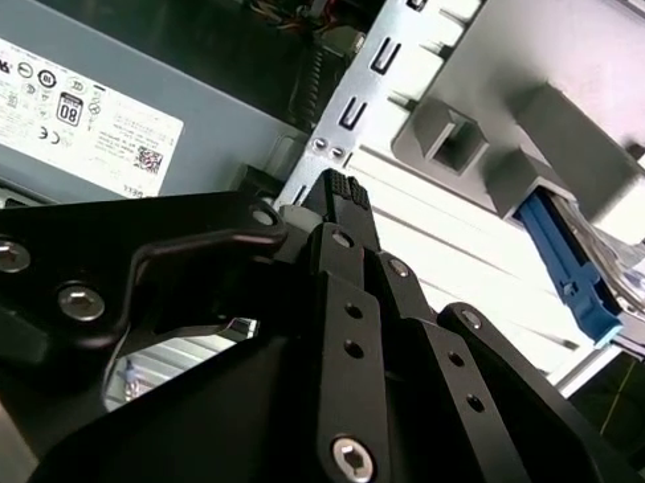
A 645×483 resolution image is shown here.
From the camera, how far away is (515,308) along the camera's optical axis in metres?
0.45

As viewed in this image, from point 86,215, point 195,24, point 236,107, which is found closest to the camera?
point 86,215

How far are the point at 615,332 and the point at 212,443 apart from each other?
22.9 centimetres

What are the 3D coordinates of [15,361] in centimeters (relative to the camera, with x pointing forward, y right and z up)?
(6.7, -4.0, -1.6)

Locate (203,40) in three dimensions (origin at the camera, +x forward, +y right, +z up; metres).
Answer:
(0.229, -0.053, 0.089)

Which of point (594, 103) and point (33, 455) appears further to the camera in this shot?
point (594, 103)

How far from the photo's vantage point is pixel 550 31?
32.1 centimetres

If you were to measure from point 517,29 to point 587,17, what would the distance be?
0.134 ft

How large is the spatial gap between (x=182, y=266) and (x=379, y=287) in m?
0.05

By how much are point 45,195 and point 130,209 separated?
0.495 feet

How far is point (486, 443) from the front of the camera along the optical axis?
0.08 meters

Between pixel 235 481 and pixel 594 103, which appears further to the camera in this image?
pixel 594 103

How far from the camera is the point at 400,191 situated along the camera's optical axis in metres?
0.39

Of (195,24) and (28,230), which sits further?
(195,24)

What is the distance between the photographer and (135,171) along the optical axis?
21.2 cm

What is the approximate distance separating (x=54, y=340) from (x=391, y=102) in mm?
320

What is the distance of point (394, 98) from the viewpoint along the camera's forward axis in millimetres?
354

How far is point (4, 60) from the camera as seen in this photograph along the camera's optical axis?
18.9 cm

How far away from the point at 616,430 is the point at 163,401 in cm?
203.9

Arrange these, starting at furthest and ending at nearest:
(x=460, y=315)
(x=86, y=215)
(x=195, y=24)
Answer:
1. (x=195, y=24)
2. (x=460, y=315)
3. (x=86, y=215)

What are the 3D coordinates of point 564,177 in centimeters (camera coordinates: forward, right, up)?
(27.3, 12.6, 3.3)

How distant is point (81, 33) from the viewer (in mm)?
184

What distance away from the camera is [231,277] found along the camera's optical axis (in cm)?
10.8
